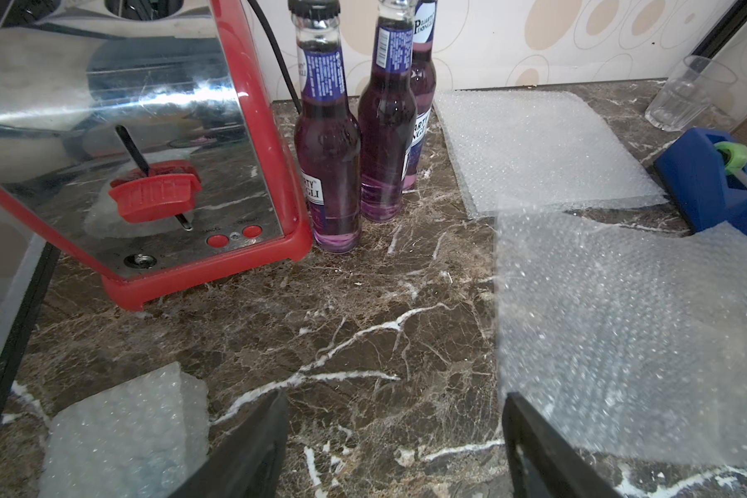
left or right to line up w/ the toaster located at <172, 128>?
left

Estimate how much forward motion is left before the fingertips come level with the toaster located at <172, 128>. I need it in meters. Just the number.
0.120

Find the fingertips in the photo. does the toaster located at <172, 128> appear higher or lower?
higher

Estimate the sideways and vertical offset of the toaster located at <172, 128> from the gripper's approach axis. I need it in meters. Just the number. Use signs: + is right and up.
[-0.135, 0.073]

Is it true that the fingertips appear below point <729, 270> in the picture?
yes

